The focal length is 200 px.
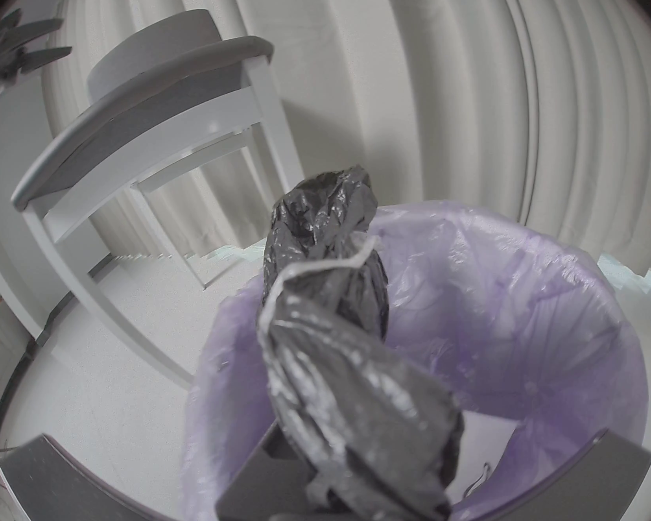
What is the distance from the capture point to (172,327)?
0.488 metres

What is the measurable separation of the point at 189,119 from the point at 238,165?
18.31 inches

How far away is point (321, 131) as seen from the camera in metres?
0.367

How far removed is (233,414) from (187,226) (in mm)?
843

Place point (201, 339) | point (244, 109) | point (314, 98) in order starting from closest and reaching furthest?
point (244, 109) < point (314, 98) < point (201, 339)

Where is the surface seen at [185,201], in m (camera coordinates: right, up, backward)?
(-0.527, 0.230, -0.664)

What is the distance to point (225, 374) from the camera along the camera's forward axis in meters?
0.086

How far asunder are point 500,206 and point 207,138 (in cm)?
42.4

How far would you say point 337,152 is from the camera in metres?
0.396

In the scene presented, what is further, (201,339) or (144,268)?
(144,268)

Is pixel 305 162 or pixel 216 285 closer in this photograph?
pixel 305 162

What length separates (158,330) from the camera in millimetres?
491

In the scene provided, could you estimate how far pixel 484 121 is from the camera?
0.770 feet

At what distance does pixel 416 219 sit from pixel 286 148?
0.549 feet

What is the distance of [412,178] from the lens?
0.325 m

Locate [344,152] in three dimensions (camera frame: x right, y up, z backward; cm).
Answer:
(4.0, 22.4, -39.8)

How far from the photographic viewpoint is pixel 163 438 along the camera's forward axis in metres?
0.226

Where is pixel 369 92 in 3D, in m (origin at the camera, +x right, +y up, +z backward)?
(0.079, 0.297, -0.300)

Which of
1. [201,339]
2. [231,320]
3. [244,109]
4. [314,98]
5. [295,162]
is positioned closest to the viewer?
[231,320]

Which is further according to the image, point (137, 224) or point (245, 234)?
point (137, 224)

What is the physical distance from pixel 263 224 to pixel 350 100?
0.489m

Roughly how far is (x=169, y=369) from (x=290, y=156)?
15.62 inches

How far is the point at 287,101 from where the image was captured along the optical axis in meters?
0.325
